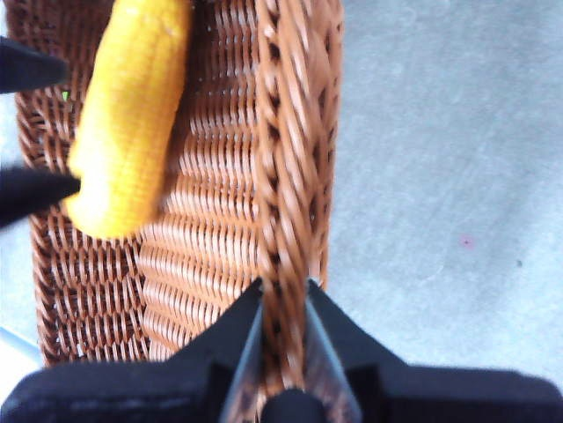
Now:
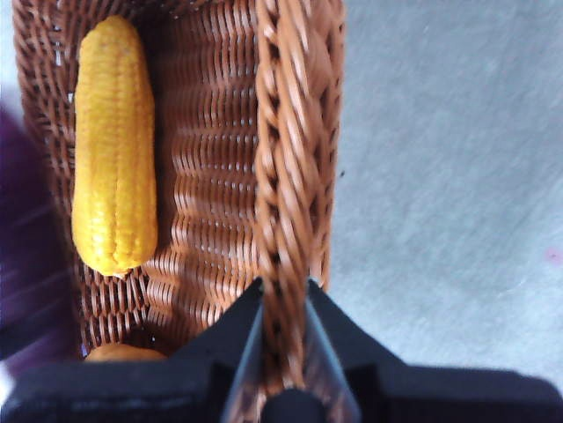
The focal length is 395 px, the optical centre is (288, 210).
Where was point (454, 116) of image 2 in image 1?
[368, 119]
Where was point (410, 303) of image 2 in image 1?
[343, 297]
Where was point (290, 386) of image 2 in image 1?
moved
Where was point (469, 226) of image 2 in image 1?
[389, 220]
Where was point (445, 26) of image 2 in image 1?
[354, 37]
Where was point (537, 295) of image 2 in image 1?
[456, 281]
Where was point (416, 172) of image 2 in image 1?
[339, 173]
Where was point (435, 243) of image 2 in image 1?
[360, 238]
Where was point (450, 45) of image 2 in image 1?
[359, 54]
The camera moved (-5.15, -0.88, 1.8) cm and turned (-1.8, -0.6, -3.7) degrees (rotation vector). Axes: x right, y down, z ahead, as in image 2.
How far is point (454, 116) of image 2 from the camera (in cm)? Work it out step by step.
Match in image 1: (368, 119)
Lens distortion: small
With the camera's turn undone = (368, 119) rotated by (1.8, 0.6, 3.7) degrees = (379, 111)
Parallax in x = 379 − 454 = -75 px
Pixels from centre = 379 − 288 = 91 px
Depth = (focal length × move right − pixels from centre × move ahead) ÷ parallax = (395 × (-5.15) − 91 × 1.8) ÷ (-75) = (-2034.25 − 163.8) ÷ (-75) = -2198.05 ÷ (-75) = 29.3 cm
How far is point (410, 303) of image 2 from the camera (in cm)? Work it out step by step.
Match in image 1: (343, 297)
Lens distortion: small
With the camera's turn undone = (343, 297) rotated by (1.8, 0.6, 3.7) degrees = (342, 288)
Parallax in x = 342 − 410 = -68 px
Pixels from centre = 342 − 288 = 54 px
Depth = (focal length × move right − pixels from centre × move ahead) ÷ parallax = (395 × (-5.15) − 54 × 1.8) ÷ (-68) = (-2034.25 − 97.2) ÷ (-68) = -2131.45 ÷ (-68) = 31.3 cm
